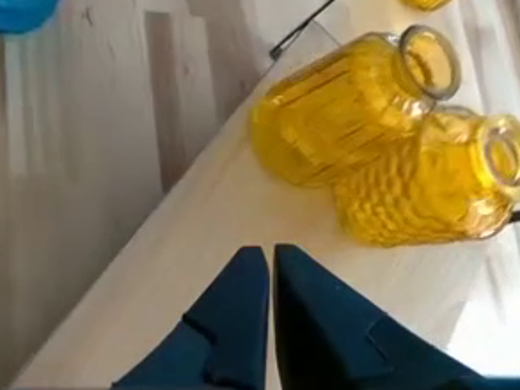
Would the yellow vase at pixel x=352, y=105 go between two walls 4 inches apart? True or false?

true

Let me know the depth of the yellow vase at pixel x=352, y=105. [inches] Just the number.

10.7

